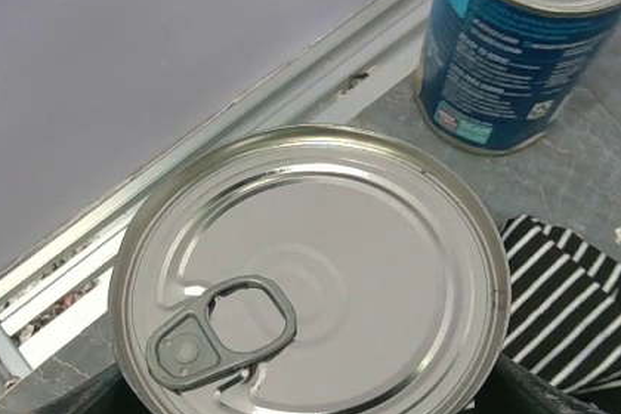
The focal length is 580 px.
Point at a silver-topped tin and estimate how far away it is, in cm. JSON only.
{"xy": [333, 238], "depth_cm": 12.3}
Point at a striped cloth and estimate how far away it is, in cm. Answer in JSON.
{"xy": [605, 337], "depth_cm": 25.7}
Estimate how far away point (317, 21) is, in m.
0.38
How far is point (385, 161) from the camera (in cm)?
12.9
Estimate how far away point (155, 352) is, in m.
0.11
